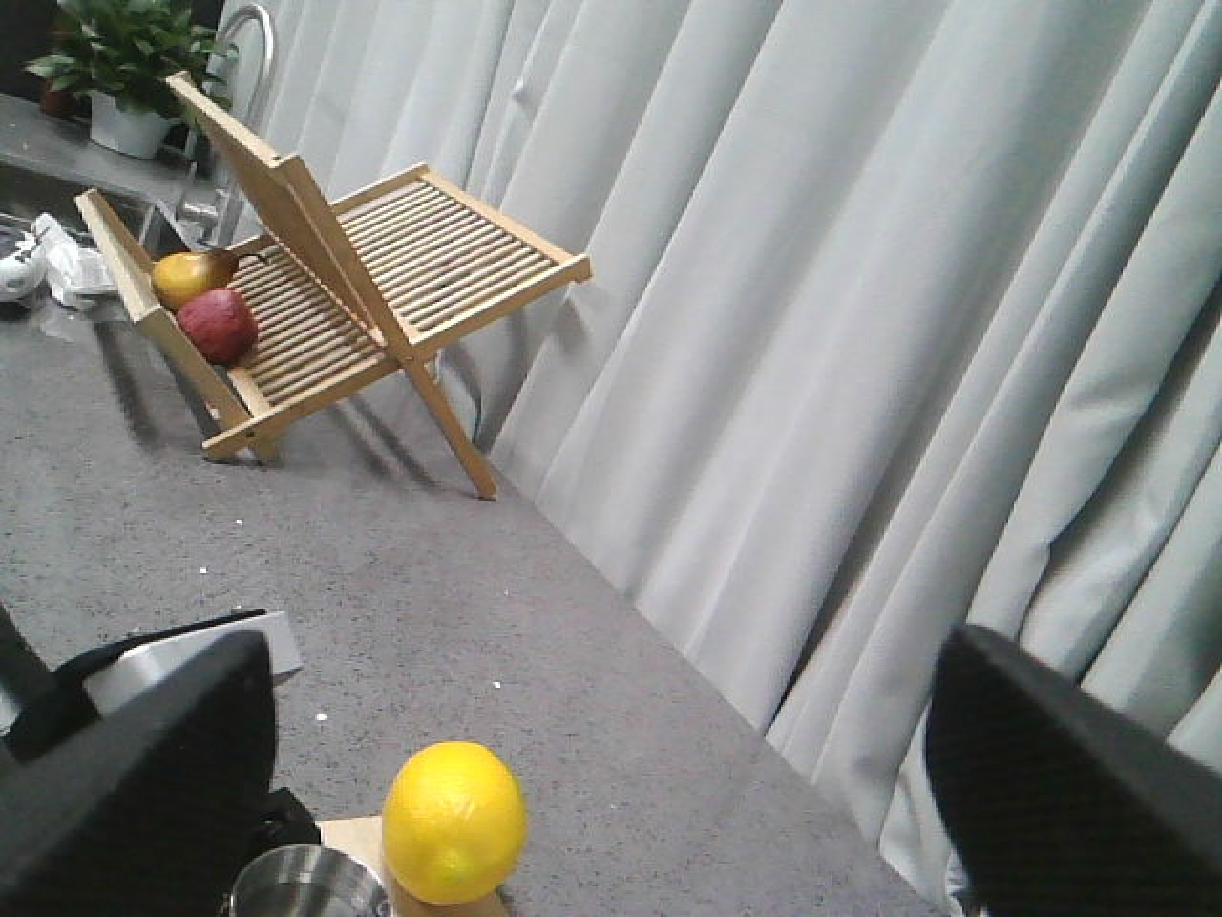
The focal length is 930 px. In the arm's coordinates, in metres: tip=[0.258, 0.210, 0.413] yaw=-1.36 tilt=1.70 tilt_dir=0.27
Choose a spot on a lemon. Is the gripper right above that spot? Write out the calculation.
Lemon: at (455, 810)
Spot straight below the gripper: below the image
Offset right in the image ≈ 0.006 m
Offset up in the image ≈ 0.259 m
Image right, in the arm's axes = (cos(yaw), sin(yaw)) = (cos(-1.36), sin(-1.36)) = (0.209, -0.978)
Image up, in the arm's axes = (-sin(yaw), cos(yaw)) = (0.978, 0.209)
Move = offset right · image right + offset up · image up = 0.006 · (0.209, -0.978) + 0.259 · (0.978, 0.209) = (0.255, 0.048) m
Goal = tip + move = (0.258, 0.210) + (0.255, 0.048) = (0.513, 0.258) m
Length of the move = √(0.255² + 0.048²) = 0.259 m
Lined up (within 0.02 m)? 0.259 ≥ 0.02, so no
